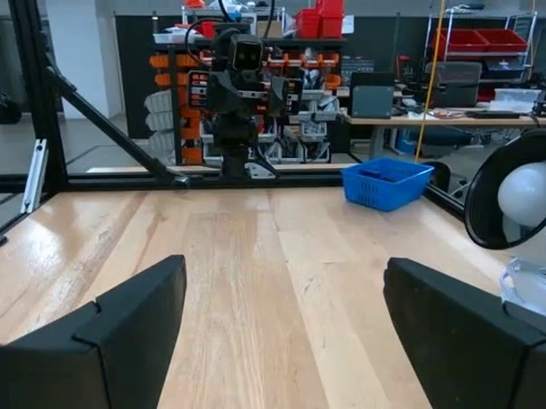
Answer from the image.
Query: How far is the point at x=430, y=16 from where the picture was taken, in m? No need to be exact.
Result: Maybe 4.22 m.
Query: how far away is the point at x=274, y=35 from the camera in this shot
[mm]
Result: I'd estimate 2213 mm.
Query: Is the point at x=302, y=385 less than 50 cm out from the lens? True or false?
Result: True
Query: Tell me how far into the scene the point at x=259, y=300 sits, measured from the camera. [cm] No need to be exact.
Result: Close to 40 cm.
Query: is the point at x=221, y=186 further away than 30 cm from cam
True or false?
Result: True
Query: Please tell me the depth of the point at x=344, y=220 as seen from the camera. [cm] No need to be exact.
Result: Depth: 61 cm.
